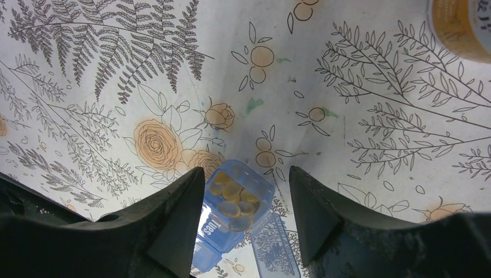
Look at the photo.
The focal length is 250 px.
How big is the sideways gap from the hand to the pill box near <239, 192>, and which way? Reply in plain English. Best guess: 0.4 centimetres to the left.
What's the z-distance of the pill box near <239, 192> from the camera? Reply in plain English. Around 14.4 centimetres.
